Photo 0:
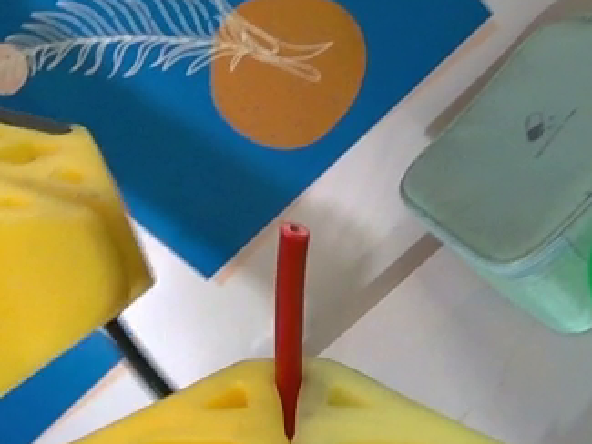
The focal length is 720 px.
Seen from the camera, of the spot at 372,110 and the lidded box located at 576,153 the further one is the spot at 372,110.
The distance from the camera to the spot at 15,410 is 32.6 inches.
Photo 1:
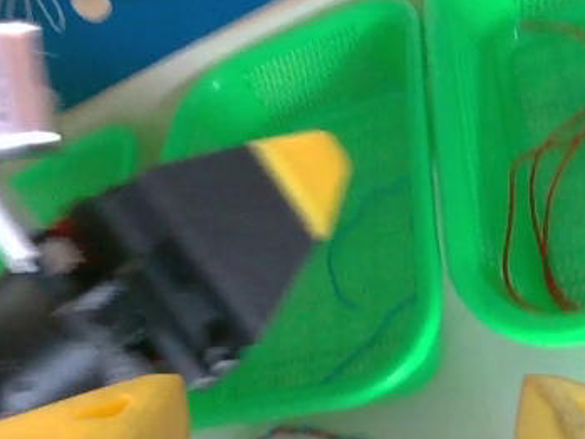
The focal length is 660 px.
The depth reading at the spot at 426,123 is 18.3 inches.
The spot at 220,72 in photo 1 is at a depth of 25.9 inches.
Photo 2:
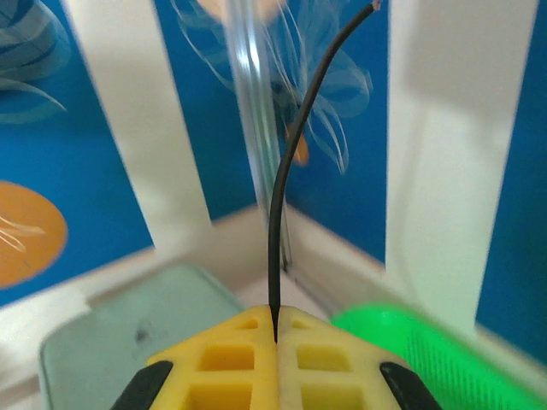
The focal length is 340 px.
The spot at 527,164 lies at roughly 10.1 inches from the camera.
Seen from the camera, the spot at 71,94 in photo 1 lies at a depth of 27.8 inches.
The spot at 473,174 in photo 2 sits 11.7 inches from the camera.
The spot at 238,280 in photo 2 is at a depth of 27.5 inches.
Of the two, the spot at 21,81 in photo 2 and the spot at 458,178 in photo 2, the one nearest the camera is the spot at 458,178 in photo 2.
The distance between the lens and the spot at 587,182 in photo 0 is 21.0 inches.
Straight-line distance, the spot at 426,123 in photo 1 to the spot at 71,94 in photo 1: 16.3 inches.
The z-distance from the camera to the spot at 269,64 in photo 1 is 25.4 inches.
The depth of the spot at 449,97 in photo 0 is 29.5 inches.
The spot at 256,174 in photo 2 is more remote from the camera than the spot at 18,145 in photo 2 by 7.6 inches.
